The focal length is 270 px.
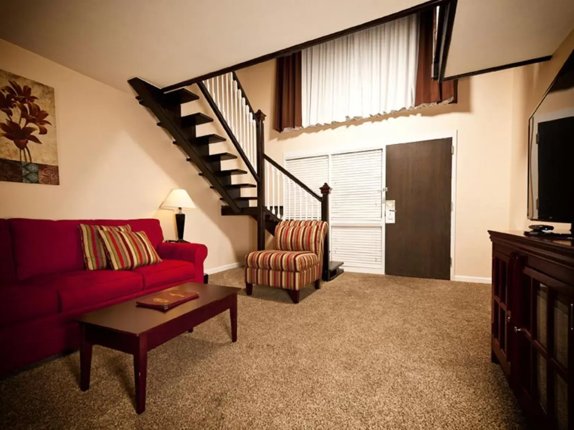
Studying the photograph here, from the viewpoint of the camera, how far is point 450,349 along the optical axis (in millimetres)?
1903

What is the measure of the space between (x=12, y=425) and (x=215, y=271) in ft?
10.5

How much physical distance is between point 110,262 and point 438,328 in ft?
9.20

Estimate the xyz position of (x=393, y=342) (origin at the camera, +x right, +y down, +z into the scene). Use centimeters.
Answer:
(77, 92, 201)

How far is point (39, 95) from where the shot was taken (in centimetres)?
244

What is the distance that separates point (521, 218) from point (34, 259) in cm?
461

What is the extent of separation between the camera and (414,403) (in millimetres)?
1352

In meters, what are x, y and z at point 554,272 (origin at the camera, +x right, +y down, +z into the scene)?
(0.90, 0.19, 0.95)

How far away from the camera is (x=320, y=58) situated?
14.8 ft

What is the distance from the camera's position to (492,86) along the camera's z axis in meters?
3.56

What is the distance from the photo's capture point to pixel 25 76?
2363mm

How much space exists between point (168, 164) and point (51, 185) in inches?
54.8

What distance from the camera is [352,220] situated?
4417 millimetres

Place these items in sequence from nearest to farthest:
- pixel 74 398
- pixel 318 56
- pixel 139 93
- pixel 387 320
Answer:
pixel 74 398 → pixel 387 320 → pixel 139 93 → pixel 318 56

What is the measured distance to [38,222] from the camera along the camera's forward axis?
213cm

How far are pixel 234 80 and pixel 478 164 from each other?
11.7ft

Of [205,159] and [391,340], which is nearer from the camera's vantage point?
[391,340]

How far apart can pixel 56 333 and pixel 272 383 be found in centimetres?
140

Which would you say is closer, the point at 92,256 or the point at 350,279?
the point at 92,256

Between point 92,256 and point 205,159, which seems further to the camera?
point 205,159

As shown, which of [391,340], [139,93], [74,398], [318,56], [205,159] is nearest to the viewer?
[74,398]

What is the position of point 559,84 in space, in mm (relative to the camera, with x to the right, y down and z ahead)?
(1324, -634, 1381)

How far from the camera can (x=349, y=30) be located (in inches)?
89.6
